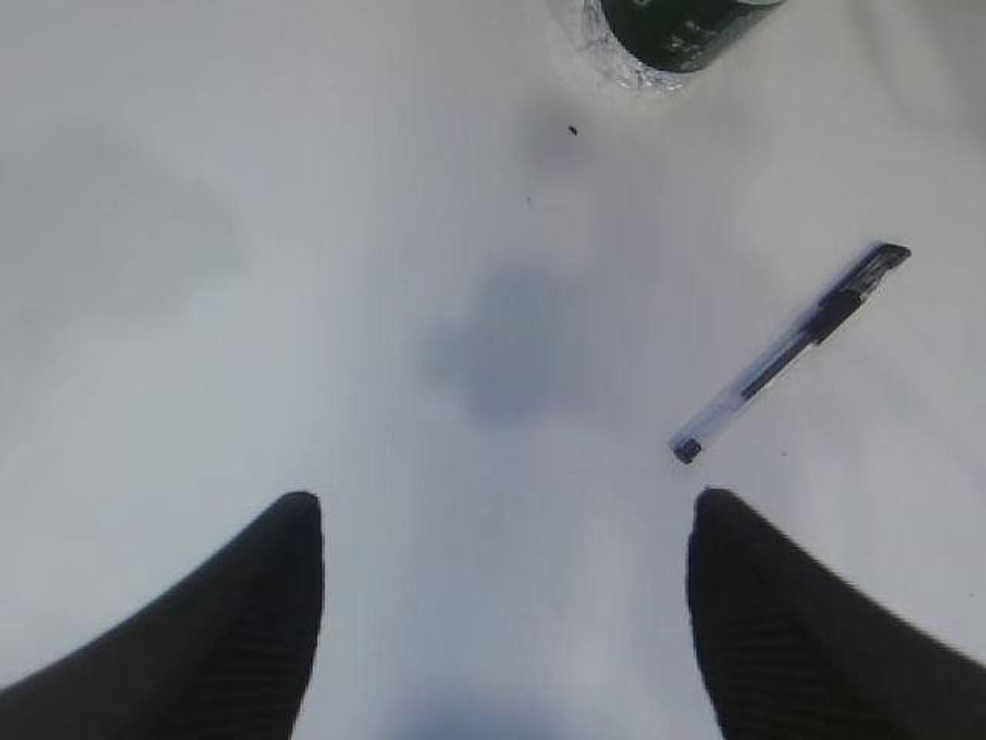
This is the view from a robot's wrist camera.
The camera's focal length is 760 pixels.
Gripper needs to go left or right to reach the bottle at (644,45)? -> Pretty sure it's right.
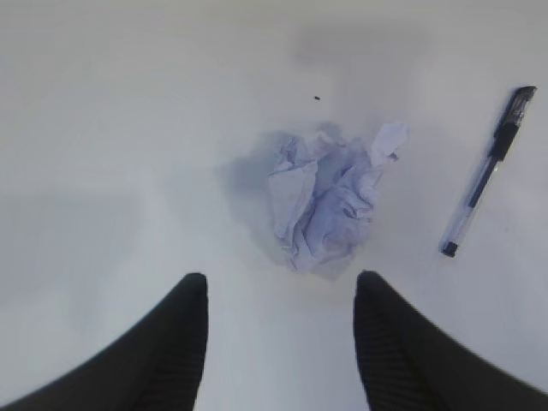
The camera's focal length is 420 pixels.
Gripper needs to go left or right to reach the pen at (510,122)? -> Pretty sure it's right.
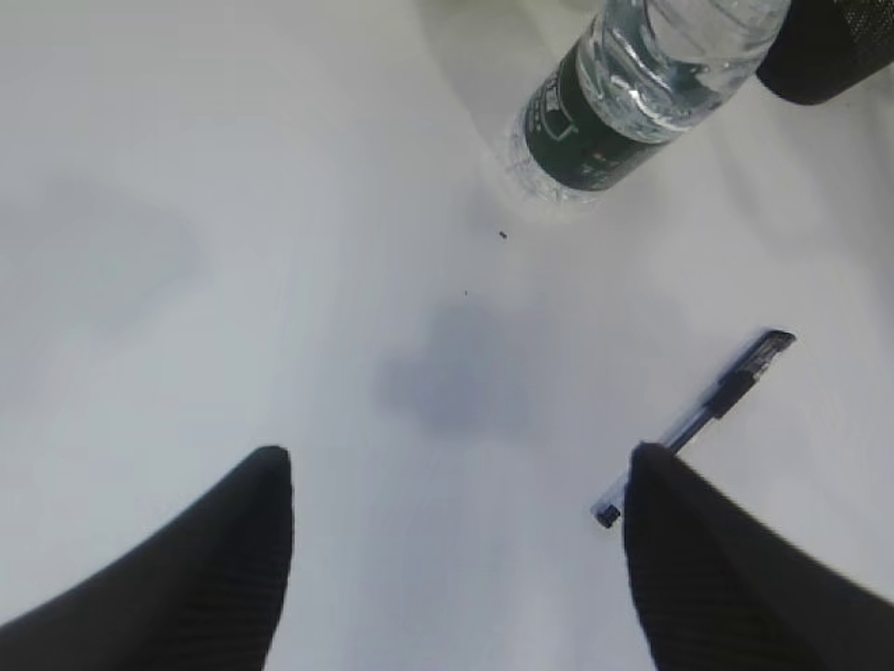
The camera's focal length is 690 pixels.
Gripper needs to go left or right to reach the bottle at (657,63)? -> Pretty sure it's right.
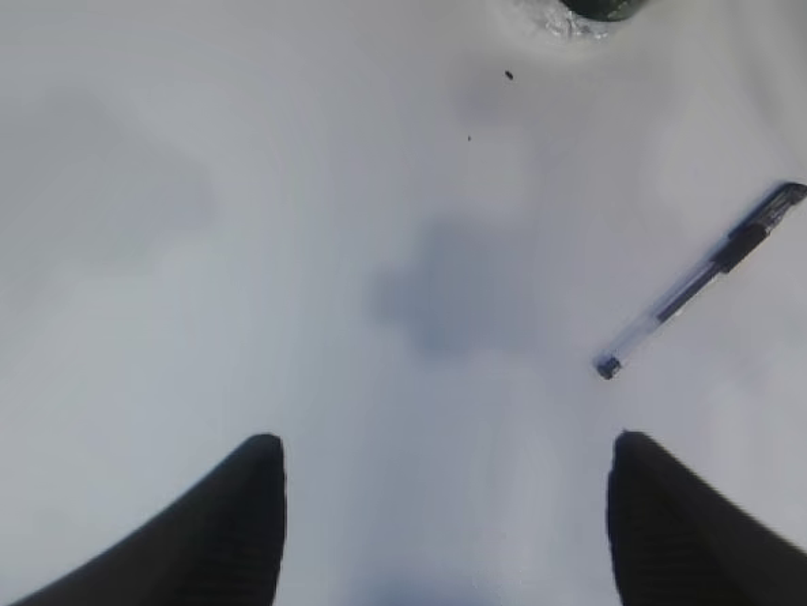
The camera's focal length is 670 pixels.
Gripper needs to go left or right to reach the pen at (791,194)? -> Pretty sure it's right.
